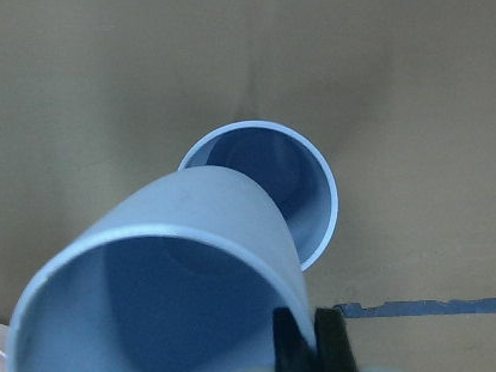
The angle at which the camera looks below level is 77 degrees.
